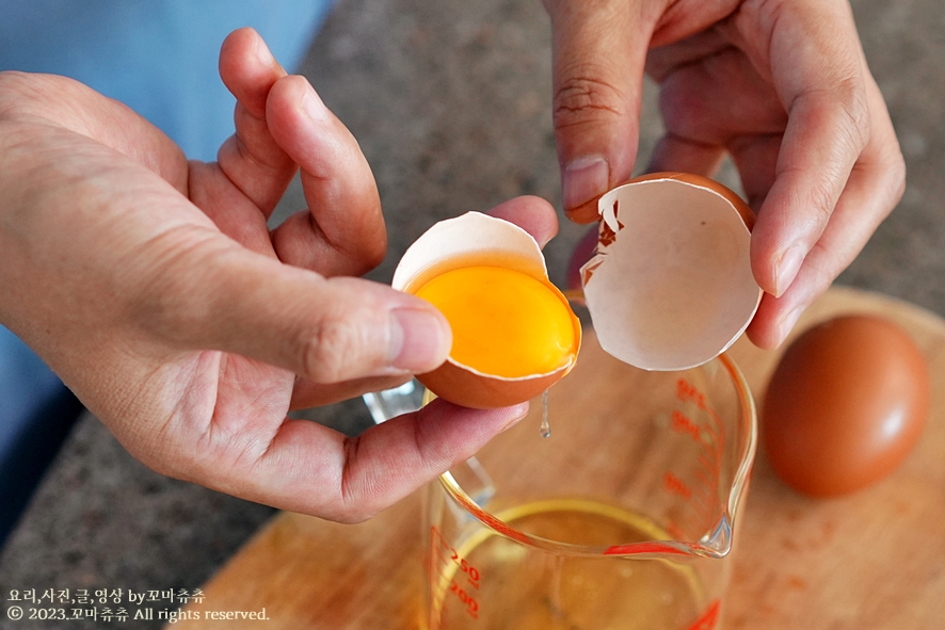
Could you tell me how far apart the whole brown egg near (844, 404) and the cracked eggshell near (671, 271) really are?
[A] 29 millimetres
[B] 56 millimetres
[B] 56 millimetres
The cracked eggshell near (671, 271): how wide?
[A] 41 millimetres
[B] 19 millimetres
[A] 41 millimetres
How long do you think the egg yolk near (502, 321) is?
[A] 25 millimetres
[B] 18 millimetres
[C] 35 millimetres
[C] 35 millimetres
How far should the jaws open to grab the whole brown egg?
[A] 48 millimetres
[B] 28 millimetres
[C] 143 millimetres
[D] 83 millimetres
[A] 48 millimetres
